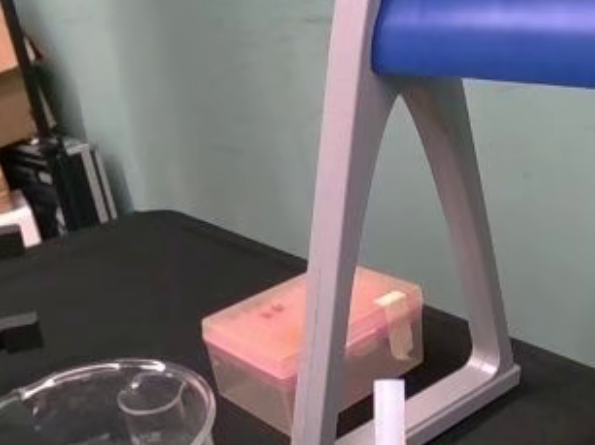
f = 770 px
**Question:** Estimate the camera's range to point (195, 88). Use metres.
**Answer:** 1.33 m

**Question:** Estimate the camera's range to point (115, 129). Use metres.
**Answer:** 1.69 m

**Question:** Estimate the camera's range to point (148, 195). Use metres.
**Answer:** 1.66 m

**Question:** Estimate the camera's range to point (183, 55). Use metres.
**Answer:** 1.32 m

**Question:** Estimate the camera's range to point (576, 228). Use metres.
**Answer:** 0.76 m

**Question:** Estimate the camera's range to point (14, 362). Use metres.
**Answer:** 0.57 m

